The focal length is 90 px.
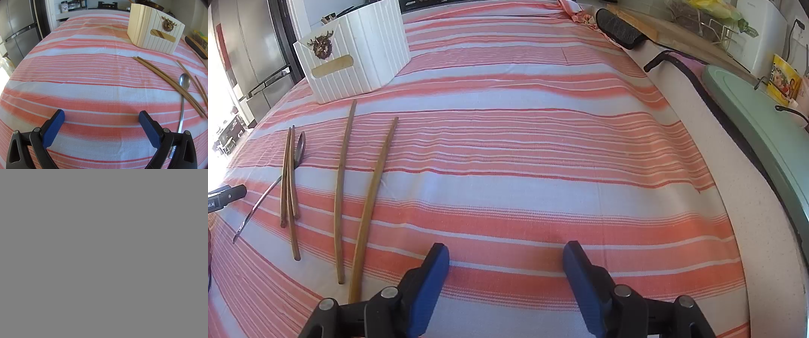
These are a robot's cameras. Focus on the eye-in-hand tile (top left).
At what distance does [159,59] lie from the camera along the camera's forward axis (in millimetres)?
193

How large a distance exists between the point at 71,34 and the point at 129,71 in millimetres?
248

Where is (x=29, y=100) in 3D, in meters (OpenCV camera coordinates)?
(-0.126, 0.026, 0.110)

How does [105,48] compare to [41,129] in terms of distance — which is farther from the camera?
[105,48]

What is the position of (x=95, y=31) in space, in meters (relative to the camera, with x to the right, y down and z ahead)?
(-0.026, -0.182, 0.266)

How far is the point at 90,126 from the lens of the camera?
3.86 inches

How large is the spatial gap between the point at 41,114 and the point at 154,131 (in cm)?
14.3

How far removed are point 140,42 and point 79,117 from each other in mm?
228

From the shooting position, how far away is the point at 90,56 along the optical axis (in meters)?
0.179

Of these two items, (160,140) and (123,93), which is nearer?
(160,140)

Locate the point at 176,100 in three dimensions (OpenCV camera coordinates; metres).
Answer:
(0.137, 0.030, 0.122)

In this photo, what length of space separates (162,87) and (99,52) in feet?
0.489

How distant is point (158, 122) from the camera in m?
0.101

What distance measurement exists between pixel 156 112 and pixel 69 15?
0.750 meters

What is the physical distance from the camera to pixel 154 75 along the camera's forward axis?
0.515 feet

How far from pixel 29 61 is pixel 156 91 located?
31.2cm

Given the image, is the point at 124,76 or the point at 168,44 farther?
the point at 168,44

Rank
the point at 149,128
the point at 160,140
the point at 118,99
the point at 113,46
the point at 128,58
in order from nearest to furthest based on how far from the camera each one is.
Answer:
the point at 160,140 < the point at 149,128 < the point at 118,99 < the point at 128,58 < the point at 113,46

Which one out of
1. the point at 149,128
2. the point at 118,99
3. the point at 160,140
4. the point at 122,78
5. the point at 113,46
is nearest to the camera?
the point at 160,140

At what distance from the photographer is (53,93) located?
0.123 m

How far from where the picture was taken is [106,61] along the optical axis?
0.562ft

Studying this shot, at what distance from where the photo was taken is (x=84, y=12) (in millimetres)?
461

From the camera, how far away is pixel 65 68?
15.5cm
